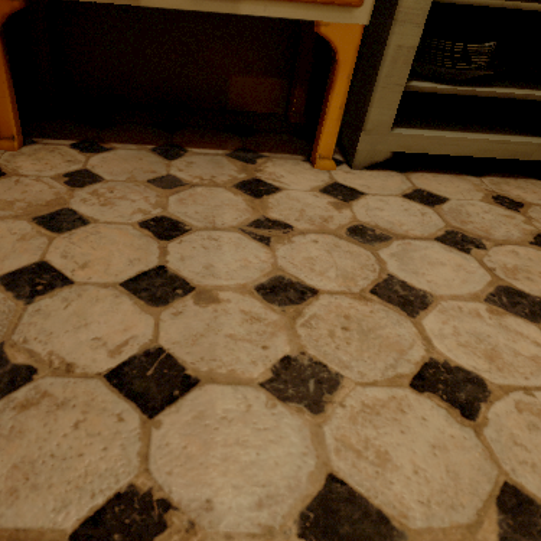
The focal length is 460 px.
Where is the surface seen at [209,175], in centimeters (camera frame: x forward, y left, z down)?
(157, 21, -31)

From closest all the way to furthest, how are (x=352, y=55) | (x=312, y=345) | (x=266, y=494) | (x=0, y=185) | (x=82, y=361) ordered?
(x=266, y=494) < (x=82, y=361) < (x=312, y=345) < (x=0, y=185) < (x=352, y=55)

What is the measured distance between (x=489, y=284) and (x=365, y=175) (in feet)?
2.18

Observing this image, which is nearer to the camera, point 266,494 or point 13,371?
point 266,494

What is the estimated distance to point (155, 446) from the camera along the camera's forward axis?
2.20 feet

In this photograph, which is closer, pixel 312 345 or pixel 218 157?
pixel 312 345

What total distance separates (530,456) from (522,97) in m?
1.37

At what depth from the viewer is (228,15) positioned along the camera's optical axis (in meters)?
2.01

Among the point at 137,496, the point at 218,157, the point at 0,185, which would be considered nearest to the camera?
the point at 137,496

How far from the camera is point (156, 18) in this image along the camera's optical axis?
1966 millimetres

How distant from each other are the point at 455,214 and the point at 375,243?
1.24 ft

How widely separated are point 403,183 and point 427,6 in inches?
19.9

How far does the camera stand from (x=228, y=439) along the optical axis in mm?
707

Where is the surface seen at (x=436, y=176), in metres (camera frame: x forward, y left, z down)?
(1.82, -0.58, -0.32)

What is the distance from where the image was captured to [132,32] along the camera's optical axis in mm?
1976

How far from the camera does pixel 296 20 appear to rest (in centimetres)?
207

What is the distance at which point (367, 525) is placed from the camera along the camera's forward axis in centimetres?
63

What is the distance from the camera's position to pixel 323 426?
765 millimetres

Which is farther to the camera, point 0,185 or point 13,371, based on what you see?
point 0,185

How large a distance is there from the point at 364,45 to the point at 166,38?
0.82m

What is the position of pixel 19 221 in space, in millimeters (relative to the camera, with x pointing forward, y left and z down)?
(1153, 660, -127)

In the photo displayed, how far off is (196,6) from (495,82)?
43.2 inches

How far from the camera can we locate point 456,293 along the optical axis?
1.18 m
